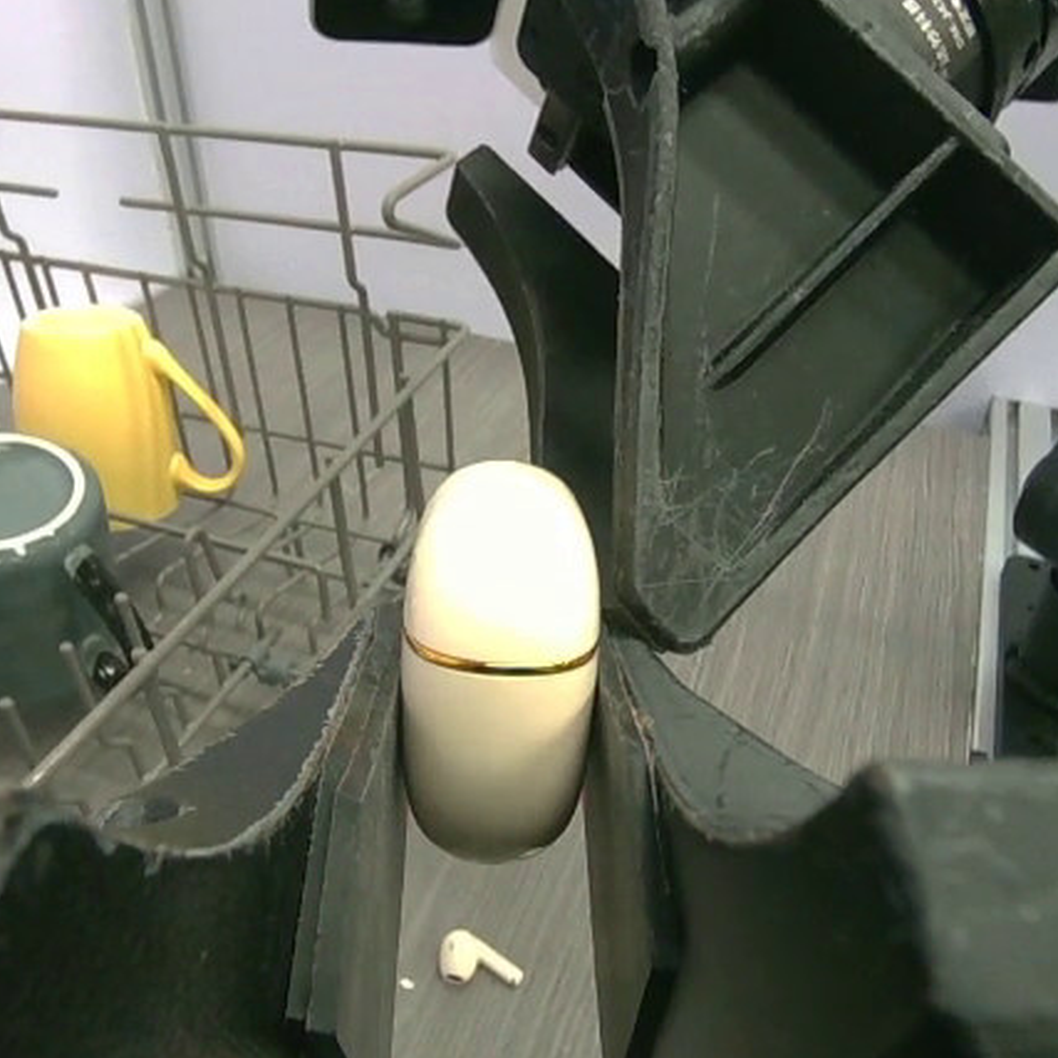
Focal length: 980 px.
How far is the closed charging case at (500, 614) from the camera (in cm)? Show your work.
Actual size ≈ 4.5 cm
Endpoints: (488, 861), (509, 463)
Size in the image = √((509 - 488)² + (861 - 463)²) = 399 px
Distance from the camera = focal length · actual size / size in the image = 980 · 4.5 / 399 = 11.1 cm
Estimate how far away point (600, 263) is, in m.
0.206
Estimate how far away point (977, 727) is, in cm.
46.5
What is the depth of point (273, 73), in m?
0.801
